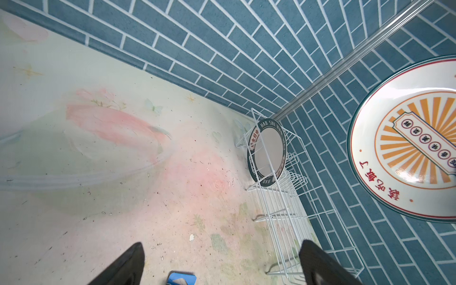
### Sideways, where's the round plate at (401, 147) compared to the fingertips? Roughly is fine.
23 cm right to line up with the round plate at (401, 147).

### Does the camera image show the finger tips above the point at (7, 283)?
Yes.

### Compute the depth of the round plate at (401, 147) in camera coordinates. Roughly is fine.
The round plate at (401, 147) sits about 20 cm away.

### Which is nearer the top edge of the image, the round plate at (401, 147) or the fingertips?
The round plate at (401, 147) is nearer the top of the image than the fingertips.

